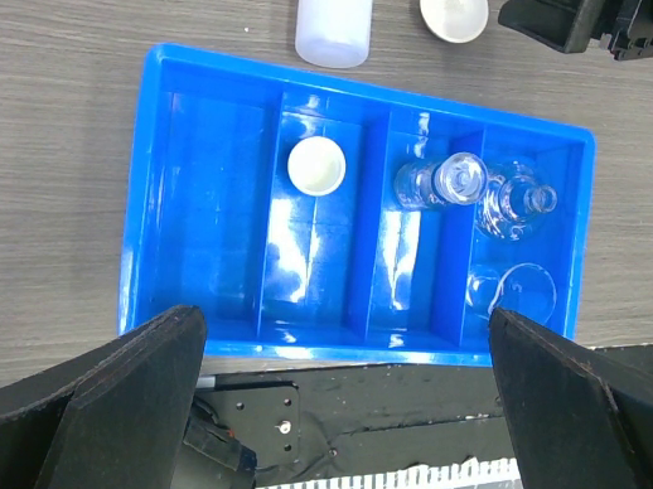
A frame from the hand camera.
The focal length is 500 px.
Operator: A hand reaching in from which edge of the photo is more likely to knock the small white round dish at x=454, y=8, left or right?
A) right
B) left
Robot: A
Operator: Stitching this image onto the left end of a panorama, would the small white round dish at x=454, y=8 sit nearer the stitch line than the far edge?
A) yes
B) no
Robot: A
